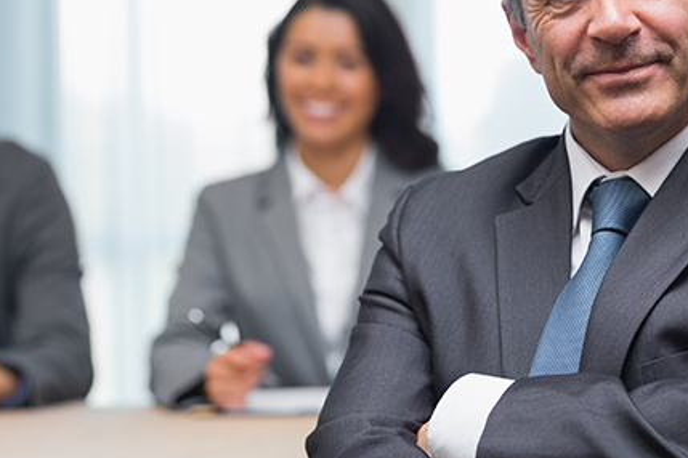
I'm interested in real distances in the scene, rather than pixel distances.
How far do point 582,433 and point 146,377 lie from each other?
11.3 feet

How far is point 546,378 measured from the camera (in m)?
1.12

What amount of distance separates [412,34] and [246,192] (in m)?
1.70

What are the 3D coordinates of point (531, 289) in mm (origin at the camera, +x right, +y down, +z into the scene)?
(215, 69, 1289)

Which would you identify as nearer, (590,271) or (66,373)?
(590,271)

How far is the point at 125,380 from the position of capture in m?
4.38

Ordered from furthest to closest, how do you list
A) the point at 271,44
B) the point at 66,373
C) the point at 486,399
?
the point at 271,44, the point at 66,373, the point at 486,399

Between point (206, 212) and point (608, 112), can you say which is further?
point (206, 212)

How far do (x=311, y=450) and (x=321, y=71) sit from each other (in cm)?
157

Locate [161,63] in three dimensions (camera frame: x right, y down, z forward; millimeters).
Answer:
(-697, -633, 4234)

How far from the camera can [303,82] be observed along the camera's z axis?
106 inches

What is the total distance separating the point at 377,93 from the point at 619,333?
1619mm

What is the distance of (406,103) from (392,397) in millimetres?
1521

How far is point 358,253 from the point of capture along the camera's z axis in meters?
2.61

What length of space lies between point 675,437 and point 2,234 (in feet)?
6.44

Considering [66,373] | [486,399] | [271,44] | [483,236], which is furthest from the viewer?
[271,44]

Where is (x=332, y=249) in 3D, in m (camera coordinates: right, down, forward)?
(-0.03, 0.05, 2.67)

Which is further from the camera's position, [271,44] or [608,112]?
[271,44]

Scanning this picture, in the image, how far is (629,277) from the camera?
1.20 metres

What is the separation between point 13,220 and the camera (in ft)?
8.73

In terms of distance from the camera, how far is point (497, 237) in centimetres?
134

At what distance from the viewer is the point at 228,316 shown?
8.63 feet

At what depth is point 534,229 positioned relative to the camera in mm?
1337
